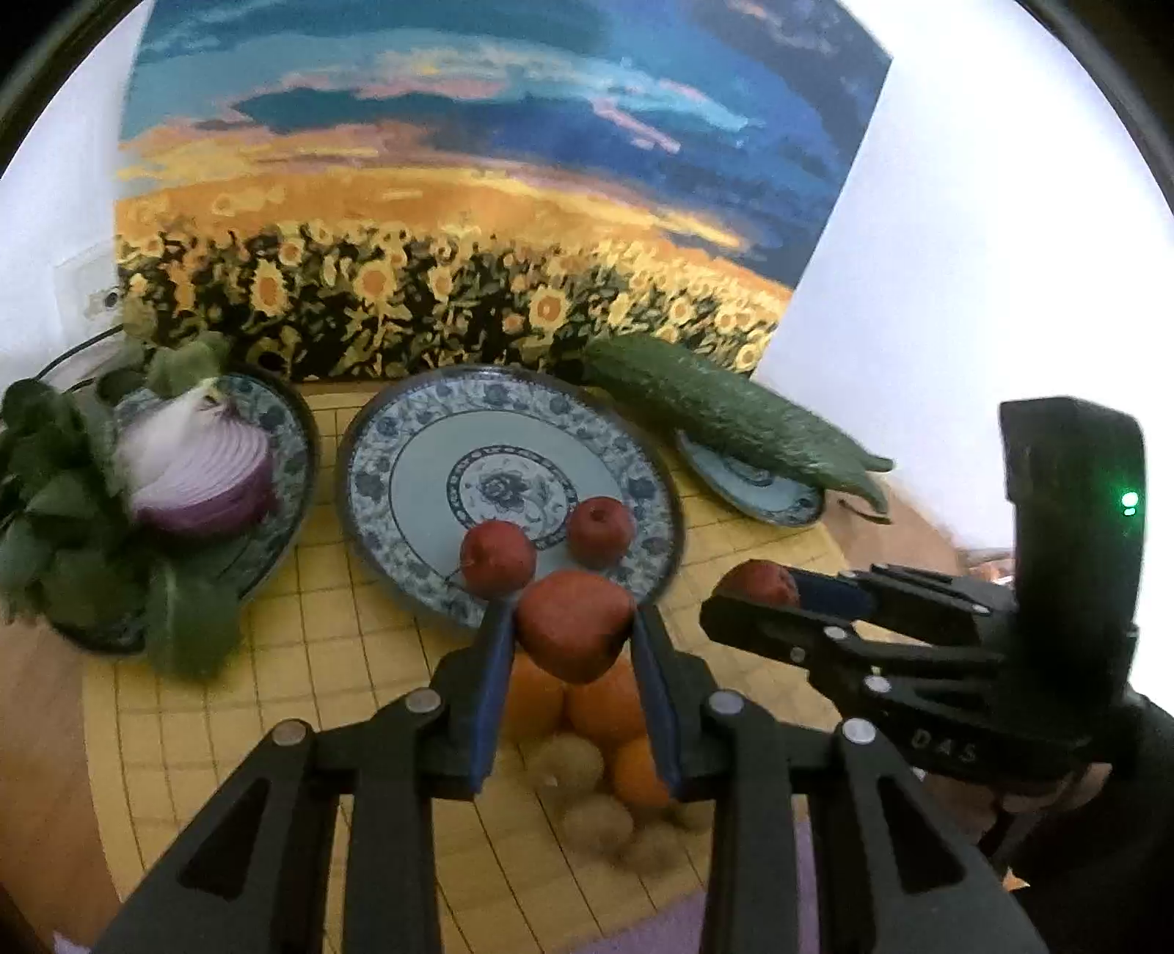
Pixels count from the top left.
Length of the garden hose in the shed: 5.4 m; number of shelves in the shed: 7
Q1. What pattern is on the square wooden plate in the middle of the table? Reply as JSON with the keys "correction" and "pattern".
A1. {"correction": "The plate in the middle is round and looks like glazed ceramic, not square and wooden.", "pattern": "blue floral"}

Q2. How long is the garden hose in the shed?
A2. 5.4 m

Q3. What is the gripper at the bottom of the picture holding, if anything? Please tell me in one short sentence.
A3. It is holding a round red fruit between its two jaws.

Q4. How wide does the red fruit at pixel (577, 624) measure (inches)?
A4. 1.2

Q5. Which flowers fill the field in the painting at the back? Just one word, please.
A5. Sunflowers

